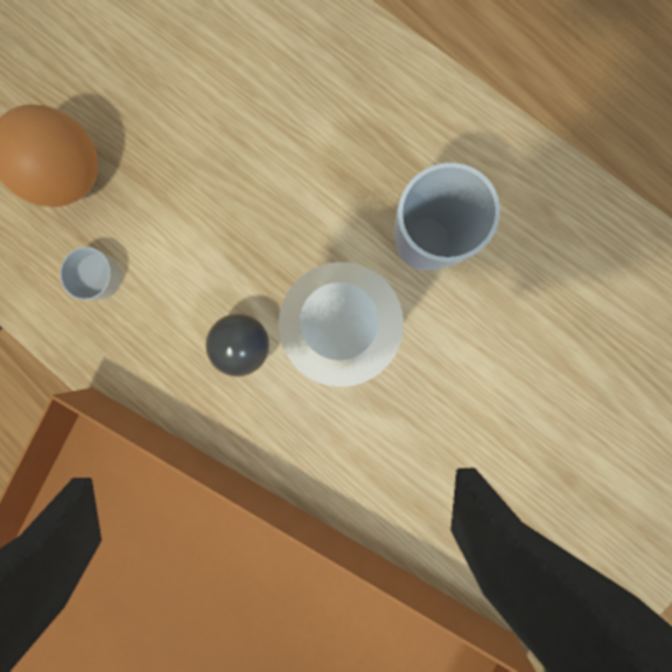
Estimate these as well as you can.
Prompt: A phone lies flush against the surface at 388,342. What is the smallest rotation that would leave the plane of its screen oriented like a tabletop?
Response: 57°

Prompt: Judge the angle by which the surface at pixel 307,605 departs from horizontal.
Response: 0°

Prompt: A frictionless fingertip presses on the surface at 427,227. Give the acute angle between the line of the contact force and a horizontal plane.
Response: 89°

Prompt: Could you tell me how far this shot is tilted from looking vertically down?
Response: 1°

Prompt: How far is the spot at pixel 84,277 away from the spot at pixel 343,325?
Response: 21.6 cm

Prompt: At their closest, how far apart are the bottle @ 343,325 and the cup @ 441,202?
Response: 2.2 cm

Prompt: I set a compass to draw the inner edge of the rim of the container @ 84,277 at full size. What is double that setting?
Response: 3.3 cm

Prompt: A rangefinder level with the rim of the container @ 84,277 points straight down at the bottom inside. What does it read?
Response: 1.4 cm

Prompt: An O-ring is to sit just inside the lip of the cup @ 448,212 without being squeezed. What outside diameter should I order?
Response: 4.3 cm

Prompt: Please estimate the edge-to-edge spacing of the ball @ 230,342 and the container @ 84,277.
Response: 7.5 cm

